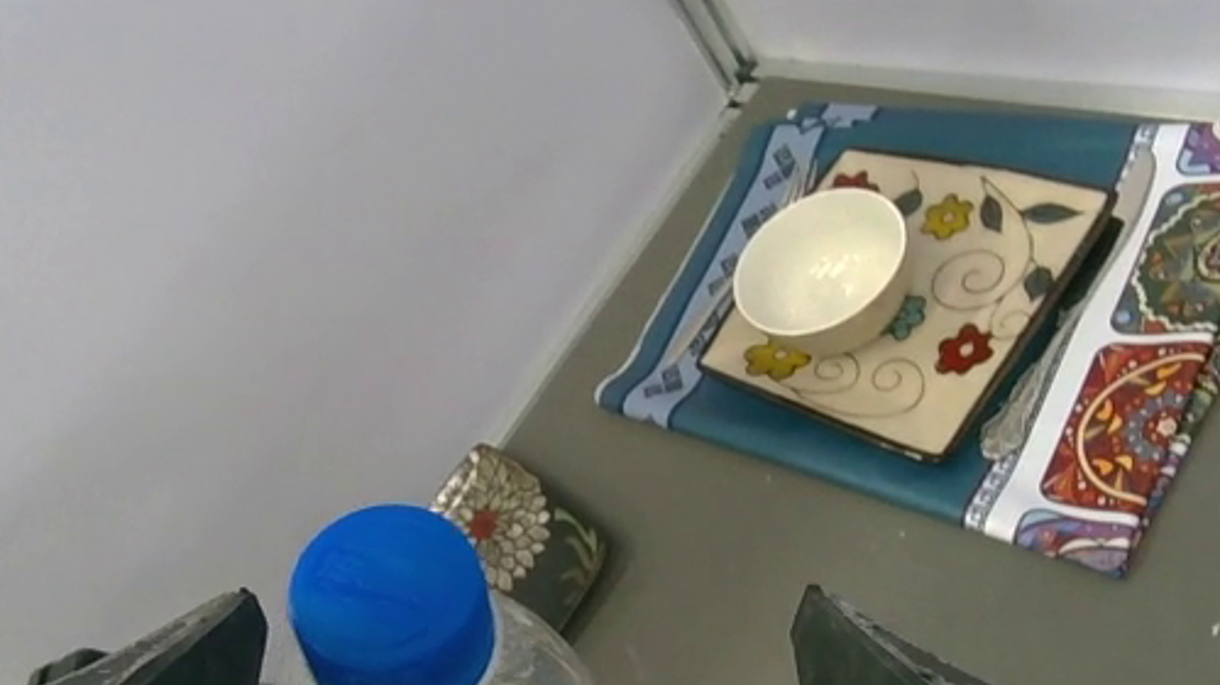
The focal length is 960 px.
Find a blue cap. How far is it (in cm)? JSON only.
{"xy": [387, 595], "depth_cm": 13.9}
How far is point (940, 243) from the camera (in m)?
0.66
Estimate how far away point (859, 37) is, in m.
0.79
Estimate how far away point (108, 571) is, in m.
0.73
